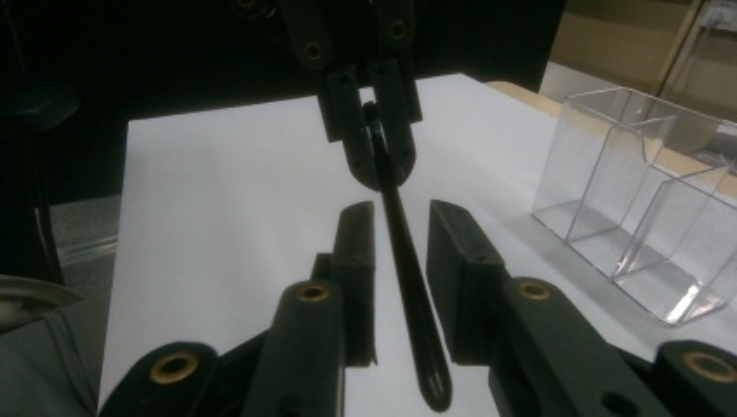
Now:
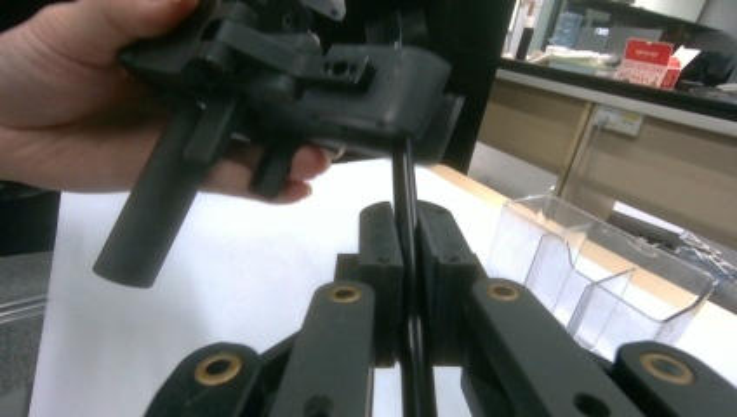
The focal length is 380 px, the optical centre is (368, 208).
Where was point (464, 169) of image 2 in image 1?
[534, 87]
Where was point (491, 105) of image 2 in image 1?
[568, 16]
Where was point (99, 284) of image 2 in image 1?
[162, 202]
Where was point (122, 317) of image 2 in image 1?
[181, 229]
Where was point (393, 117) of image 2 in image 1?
moved
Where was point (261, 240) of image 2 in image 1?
[308, 161]
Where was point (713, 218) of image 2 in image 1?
out of view
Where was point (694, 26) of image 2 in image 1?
out of view
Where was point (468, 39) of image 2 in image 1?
out of view
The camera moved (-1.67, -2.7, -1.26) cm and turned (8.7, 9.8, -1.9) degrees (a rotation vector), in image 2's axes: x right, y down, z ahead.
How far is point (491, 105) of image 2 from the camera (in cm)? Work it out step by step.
Match in image 1: (568, 16)
Lens distortion: small
Corrected for the turn = (568, 16) rotated by (-8.7, -9.8, 1.9) degrees = (487, 99)
Parallax in y = 99 - 105 = -6 px, too small to triangulate
Depth ≈ 182.9 cm
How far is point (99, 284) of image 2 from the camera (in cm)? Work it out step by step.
Match in image 1: (162, 202)
Lens distortion: small
Corrected for the turn = (162, 202) rotated by (-8.7, -9.8, 1.9) degrees = (65, 254)
Parallax in x = 65 - 99 = -34 px
Pixels from centre = 65 - 368 = -303 px
Depth = (focal length · move right - pixels from centre · move ahead) / parallax = (380 · (-1.67) - (-303) · (-1.26)) / (-34) = (-634.6 - 381.78) / (-34) = -1016.38 / (-34) = 29.9 cm
